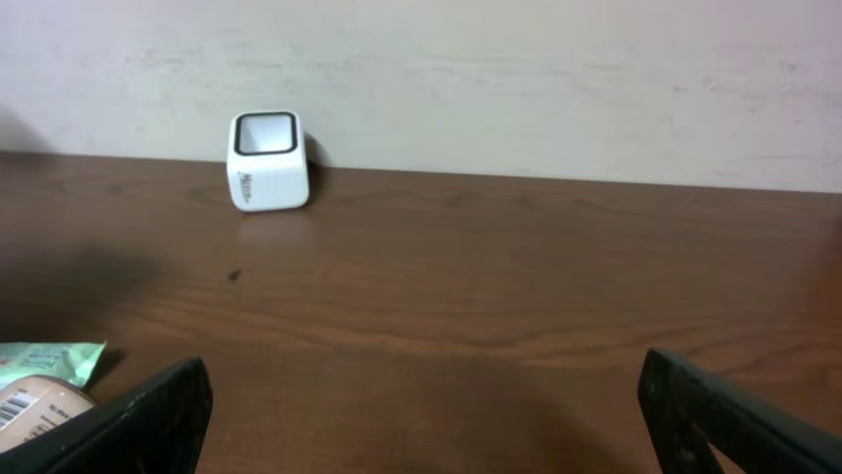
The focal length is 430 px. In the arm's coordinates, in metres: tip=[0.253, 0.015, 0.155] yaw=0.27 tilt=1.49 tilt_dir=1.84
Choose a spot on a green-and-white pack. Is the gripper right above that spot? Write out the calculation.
Green-and-white pack: at (62, 361)
Spot straight below the gripper: below the image
Offset right in the image ≈ -0.233 m
Offset up in the image ≈ 0.134 m
Image right, in the arm's axes = (cos(yaw), sin(yaw)) = (cos(0.27), sin(0.27)) = (0.964, 0.267)
Image up, in the arm's axes = (-sin(yaw), cos(yaw)) = (-0.267, 0.964)
Move = offset right × image right + offset up × image up = -0.233 × (0.964, 0.267) + 0.134 × (-0.267, 0.964) = (-0.260, 0.067) m
New position = tip + move = (0.253, 0.015) + (-0.260, 0.067) = (-0.007, 0.082) m
Distance to move = √((-0.260)² + 0.067²) = 0.268 m
Lined up (within 0.02 m)? 0.268 ≥ 0.02, so no
